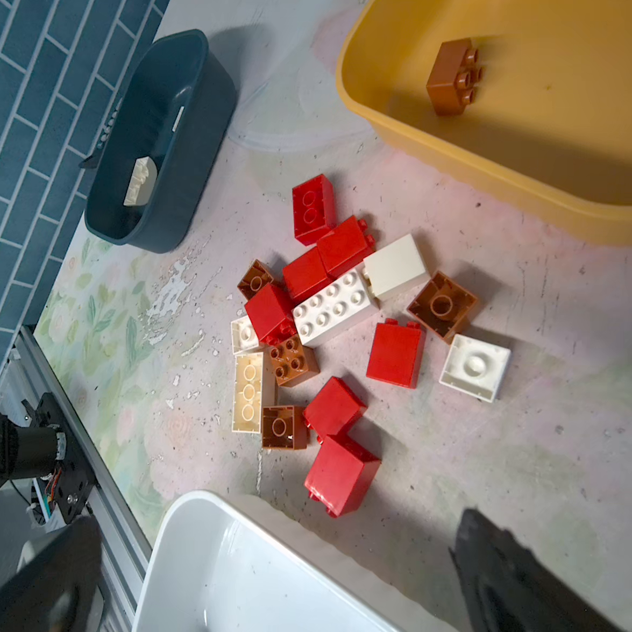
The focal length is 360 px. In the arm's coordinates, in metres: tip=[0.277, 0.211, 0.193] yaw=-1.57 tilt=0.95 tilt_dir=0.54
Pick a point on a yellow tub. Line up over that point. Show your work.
Yellow tub: pixel (619, 126)
Where the gripper would land: (433, 479)
Offset right in the picture ~ 0.130 m
Offset up in the picture ~ 0.190 m
Picture right, in the arm's axes = (cos(yaw), sin(yaw)) = (cos(-1.57), sin(-1.57)) = (0.001, -1.000)
Picture up, in the arm's axes = (-sin(yaw), cos(yaw)) = (1.000, 0.001)
Move = offset right * picture right + offset up * picture up = 0.130 * (0.001, -1.000) + 0.190 * (1.000, 0.001) = (0.190, -0.130) m
Goal = tip + move = (0.277, 0.211) + (0.190, -0.130) = (0.467, 0.081) m
Distance to move = sqrt(0.190**2 + (-0.130)**2) = 0.230 m
Lined up already (within 0.02 m)? 0.230 >= 0.02, so no
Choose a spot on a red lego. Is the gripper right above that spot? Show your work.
Red lego: pixel (397, 348)
Where the gripper would land: (433, 479)
Offset right in the picture ~ -0.010 m
Offset up in the picture ~ 0.079 m
Picture right, in the arm's axes = (cos(yaw), sin(yaw)) = (cos(-1.57), sin(-1.57)) = (0.001, -1.000)
Picture up, in the arm's axes = (-sin(yaw), cos(yaw)) = (1.000, 0.001)
Move = offset right * picture right + offset up * picture up = -0.010 * (0.001, -1.000) + 0.079 * (1.000, 0.001) = (0.079, 0.010) m
Goal = tip + move = (0.277, 0.211) + (0.079, 0.010) = (0.356, 0.221) m
Distance to move = sqrt(0.079**2 + 0.010**2) = 0.080 m
Lined up (within 0.02 m)? 0.080 >= 0.02, so no
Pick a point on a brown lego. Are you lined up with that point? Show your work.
Brown lego: pixel (444, 303)
Where the gripper would land: (433, 479)
Offset right in the picture ~ 0.023 m
Offset up in the picture ~ 0.104 m
Picture right, in the arm's axes = (cos(yaw), sin(yaw)) = (cos(-1.57), sin(-1.57)) = (0.001, -1.000)
Picture up, in the arm's axes = (-sin(yaw), cos(yaw)) = (1.000, 0.001)
Move = offset right * picture right + offset up * picture up = 0.023 * (0.001, -1.000) + 0.104 * (1.000, 0.001) = (0.104, -0.023) m
Goal = tip + move = (0.277, 0.211) + (0.104, -0.023) = (0.381, 0.188) m
Distance to move = sqrt(0.104**2 + (-0.023)**2) = 0.107 m
Lined up (within 0.02 m)? 0.107 >= 0.02, so no
